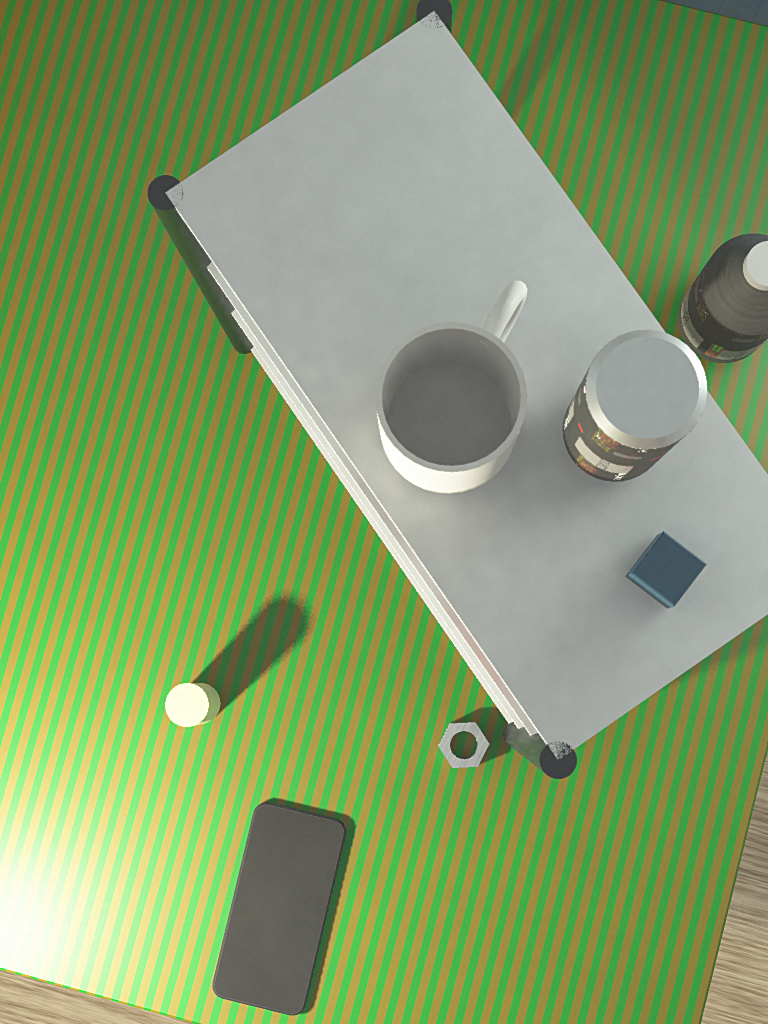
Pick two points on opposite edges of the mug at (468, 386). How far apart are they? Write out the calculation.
Real size: about 6.9 cm
Edge pixels: (376, 386), (525, 386)
Size in pixels = 525 - 376 = 149 px
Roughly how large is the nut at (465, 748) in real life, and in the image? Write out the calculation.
Real size: about 3.7 cm
Edge pixels: (450, 723), (477, 766)
Size in pixels = sqrt((477 - 450)^2 + (766 - 723)^2) = 51 px
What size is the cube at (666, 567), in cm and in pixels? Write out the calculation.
Real size: about 2.9 cm
Edge pixels: (647, 593), (683, 547)
Size in pixels = sqrt((683 - 647)^2 + (593 - 547)^2) = 58 px
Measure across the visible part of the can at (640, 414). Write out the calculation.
Real size: about 5.0 cm
Edge pixels: (591, 365), (672, 446)
Size in pixels = sqrt((672 - 591)^2 + (446 - 365)^2) = 115 px
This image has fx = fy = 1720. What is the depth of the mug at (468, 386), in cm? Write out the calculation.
Depth = focal length * real size / size in pixels = 1720 * 6.9 / 149 = 79.7 cm
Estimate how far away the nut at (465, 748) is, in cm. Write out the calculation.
Depth = focal length * real size / size in pixels = 1720 * 3.7 / 51 = 124.8 cm
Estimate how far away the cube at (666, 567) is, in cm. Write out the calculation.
Depth = focal length * real size / size in pixels = 1720 * 2.9 / 58 = 86.0 cm
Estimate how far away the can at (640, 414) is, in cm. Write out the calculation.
Depth = focal length * real size / size in pixels = 1720 * 5.0 / 115 = 74.8 cm
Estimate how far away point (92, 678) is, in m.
1.276
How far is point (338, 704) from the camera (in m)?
1.270
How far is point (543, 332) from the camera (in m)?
0.887
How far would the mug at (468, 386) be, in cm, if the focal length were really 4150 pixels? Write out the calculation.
Depth = focal length * real size / size in pixels = 4150 * 6.9 / 149 = 192.2 cm
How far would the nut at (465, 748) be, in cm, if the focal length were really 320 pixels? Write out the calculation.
Depth = focal length * real size / size in pixels = 320 * 3.7 / 51 = 23.2 cm
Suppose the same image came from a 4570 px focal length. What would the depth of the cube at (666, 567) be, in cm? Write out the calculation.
Depth = focal length * real size / size in pixels = 4570 * 2.9 / 58 = 228.5 cm
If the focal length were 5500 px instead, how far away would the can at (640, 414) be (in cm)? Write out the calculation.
Depth = focal length * real size / size in pixels = 5500 * 5.0 / 115 = 239.1 cm
